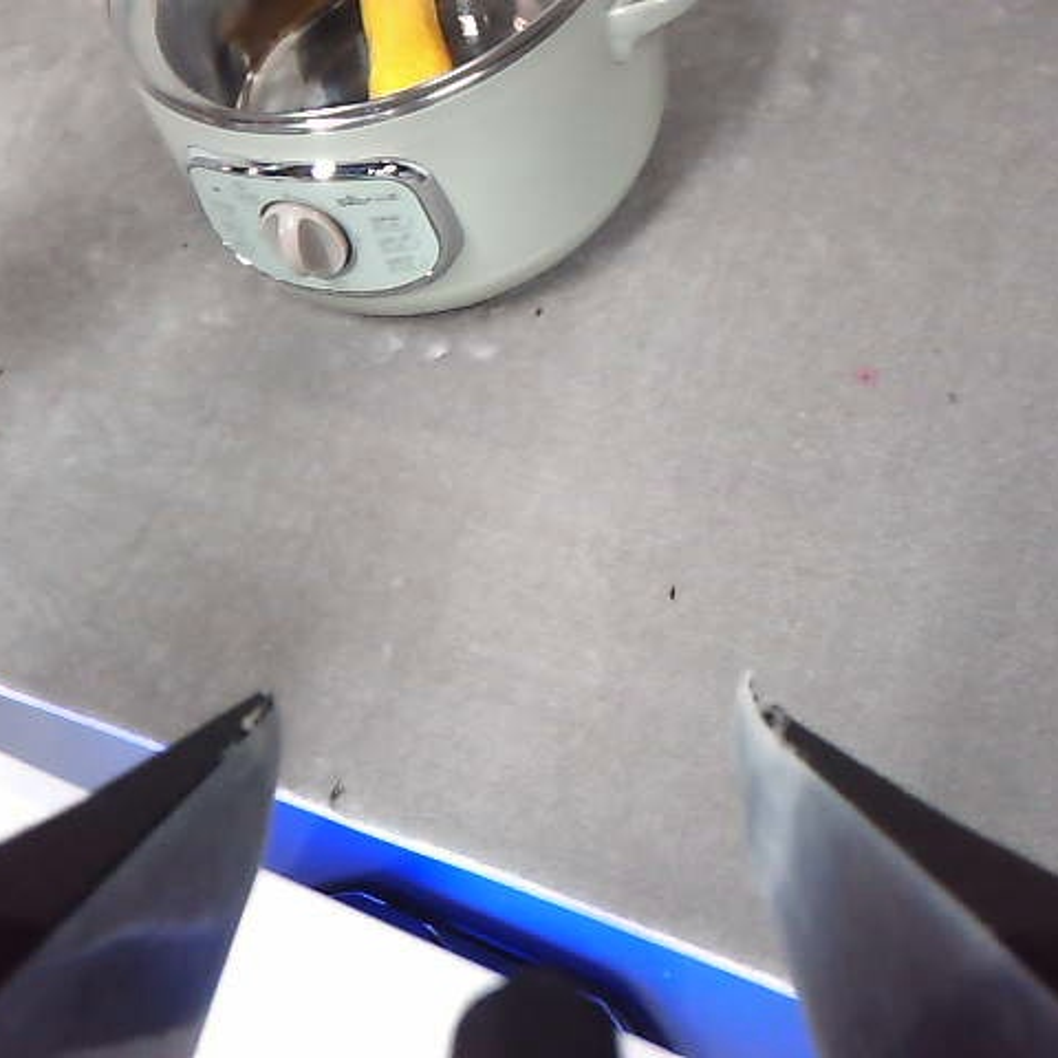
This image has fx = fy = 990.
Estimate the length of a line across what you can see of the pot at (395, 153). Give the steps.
Actual span ≈ 21.1 cm
Edges: (177, 158), (646, 158)
Apparent span = 646 − 177 = 469 px
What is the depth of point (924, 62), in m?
0.506
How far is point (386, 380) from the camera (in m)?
0.490
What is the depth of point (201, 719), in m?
0.432
